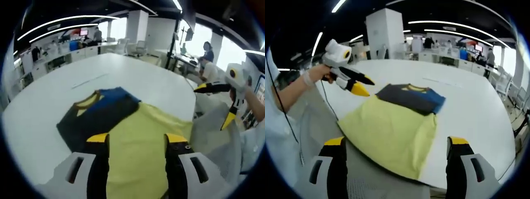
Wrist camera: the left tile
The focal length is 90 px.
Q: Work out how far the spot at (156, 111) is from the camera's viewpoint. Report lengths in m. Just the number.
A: 0.334
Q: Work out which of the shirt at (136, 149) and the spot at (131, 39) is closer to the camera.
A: shirt at (136, 149)
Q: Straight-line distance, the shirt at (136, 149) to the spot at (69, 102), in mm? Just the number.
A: 348
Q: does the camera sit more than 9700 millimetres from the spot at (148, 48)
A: no
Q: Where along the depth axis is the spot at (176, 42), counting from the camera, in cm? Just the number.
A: 78.1
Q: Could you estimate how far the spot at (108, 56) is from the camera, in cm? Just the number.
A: 96.8
